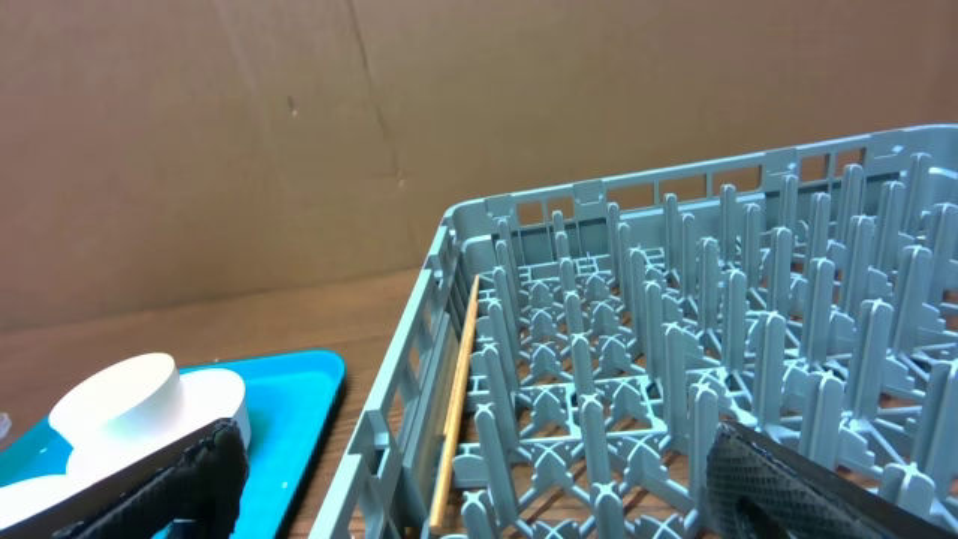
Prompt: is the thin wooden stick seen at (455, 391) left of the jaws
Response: yes

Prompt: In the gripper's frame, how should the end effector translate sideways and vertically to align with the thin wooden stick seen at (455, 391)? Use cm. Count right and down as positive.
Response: (-1.5, 16.1)

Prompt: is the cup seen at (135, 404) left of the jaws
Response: yes

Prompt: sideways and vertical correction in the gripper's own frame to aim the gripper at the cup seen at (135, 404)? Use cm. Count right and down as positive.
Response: (-22.3, 14.1)

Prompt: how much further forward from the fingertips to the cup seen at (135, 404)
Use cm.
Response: 17.5

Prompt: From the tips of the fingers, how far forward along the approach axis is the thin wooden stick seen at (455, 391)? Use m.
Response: 0.216

